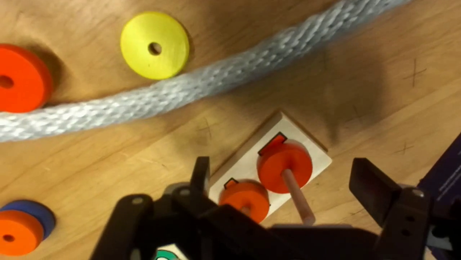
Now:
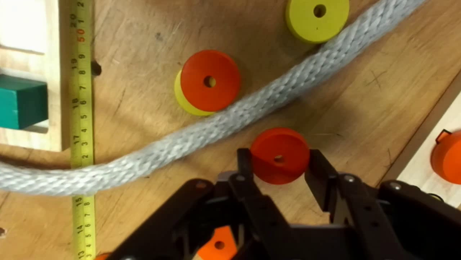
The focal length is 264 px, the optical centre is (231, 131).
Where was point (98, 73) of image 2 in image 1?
out of view
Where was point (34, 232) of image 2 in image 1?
out of view
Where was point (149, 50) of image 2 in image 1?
out of view
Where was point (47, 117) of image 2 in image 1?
out of view
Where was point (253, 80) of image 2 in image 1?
[78, 89]
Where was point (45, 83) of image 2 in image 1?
out of view
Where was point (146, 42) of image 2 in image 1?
out of view
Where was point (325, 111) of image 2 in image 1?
[154, 142]
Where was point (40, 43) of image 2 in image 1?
out of view
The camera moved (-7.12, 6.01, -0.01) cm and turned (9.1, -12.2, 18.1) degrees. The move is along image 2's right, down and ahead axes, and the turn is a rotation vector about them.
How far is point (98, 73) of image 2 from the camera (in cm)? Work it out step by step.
In image 1: out of view, so can't triangulate
Estimated depth ≈ 17.7 cm
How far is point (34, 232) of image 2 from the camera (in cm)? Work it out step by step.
In image 1: out of view, so can't triangulate
Estimated depth ≈ 21.4 cm
